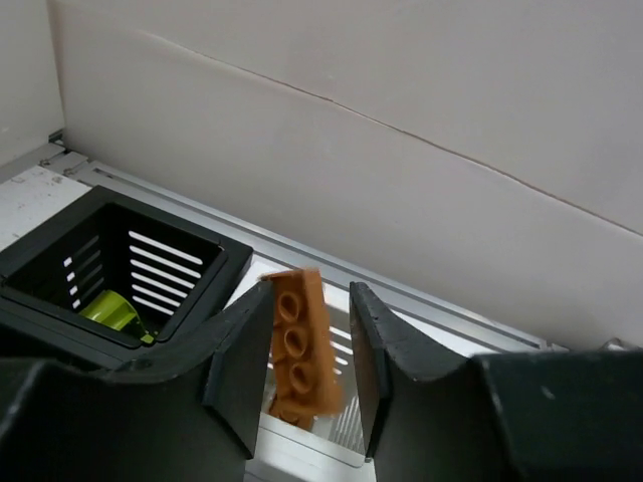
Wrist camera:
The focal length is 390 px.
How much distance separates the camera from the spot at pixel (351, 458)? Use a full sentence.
Judging by eye, the spot at pixel (351, 458) is 16.6 cm from the camera.

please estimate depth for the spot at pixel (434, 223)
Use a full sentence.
The camera is separated from the spot at pixel (434, 223) by 44.8 cm.

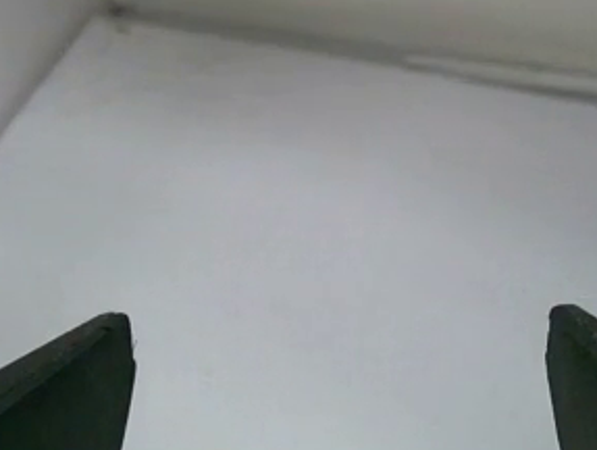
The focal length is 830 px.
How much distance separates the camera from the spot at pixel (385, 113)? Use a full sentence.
Judging by eye, the spot at pixel (385, 113) is 62.7 cm from the camera.

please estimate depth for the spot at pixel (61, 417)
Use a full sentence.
The camera is separated from the spot at pixel (61, 417) by 11.7 cm.

